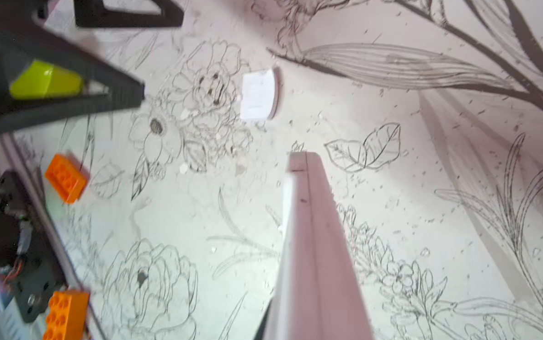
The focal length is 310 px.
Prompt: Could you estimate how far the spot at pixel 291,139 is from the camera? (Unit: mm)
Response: Looks like 288 mm.

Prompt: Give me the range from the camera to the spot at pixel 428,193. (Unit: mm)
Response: 225 mm.

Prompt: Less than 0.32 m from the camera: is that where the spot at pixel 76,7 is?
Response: yep

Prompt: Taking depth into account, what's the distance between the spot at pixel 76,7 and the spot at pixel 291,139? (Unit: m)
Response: My estimate is 0.188 m.

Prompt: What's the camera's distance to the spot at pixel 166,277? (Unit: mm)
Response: 342 mm from the camera.

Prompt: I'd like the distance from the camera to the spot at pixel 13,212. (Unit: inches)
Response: About 18.4 in.

